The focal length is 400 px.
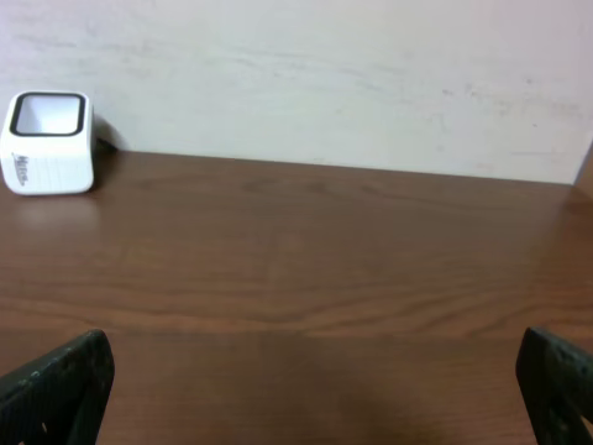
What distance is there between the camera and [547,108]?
1.918ft

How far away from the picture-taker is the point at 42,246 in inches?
15.25

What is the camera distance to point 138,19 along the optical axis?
0.501 metres

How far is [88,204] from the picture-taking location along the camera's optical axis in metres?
0.461

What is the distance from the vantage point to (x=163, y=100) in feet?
1.824

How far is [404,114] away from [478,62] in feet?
0.395

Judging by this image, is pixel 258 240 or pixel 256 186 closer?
pixel 258 240

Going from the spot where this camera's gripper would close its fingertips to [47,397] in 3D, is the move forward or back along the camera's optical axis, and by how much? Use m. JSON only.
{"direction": "back", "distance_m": 0.022}

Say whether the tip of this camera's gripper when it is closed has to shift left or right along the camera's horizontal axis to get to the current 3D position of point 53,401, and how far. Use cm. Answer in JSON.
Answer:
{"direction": "left", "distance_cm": 4.7}

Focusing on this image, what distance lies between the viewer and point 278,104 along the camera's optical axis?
1.855 feet

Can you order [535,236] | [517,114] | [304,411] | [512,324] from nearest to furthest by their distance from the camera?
[304,411], [512,324], [535,236], [517,114]

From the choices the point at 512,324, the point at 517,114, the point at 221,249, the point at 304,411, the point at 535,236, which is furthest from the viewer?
the point at 517,114

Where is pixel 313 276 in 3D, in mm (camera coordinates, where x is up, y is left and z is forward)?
(-52, -17, 390)

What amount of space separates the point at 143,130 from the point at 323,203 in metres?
0.280

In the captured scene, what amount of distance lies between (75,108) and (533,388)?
530 millimetres

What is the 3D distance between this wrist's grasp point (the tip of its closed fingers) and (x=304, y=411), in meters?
0.193

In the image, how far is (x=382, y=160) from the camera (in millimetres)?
619

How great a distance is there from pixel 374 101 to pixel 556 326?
365 mm

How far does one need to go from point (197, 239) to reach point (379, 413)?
25.0 cm

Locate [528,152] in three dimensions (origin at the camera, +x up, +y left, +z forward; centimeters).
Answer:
(11.1, -37.0, 62.2)

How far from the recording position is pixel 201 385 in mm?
276

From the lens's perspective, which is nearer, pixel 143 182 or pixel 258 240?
pixel 258 240

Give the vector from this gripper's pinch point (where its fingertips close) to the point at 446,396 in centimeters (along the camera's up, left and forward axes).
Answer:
(-9.2, -10.6, 19.1)

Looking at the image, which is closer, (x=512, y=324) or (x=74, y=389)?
(x=74, y=389)

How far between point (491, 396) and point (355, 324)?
4.48 inches

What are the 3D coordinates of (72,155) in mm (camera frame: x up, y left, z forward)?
(75, 248, 450)

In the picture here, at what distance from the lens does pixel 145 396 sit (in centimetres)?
26.4
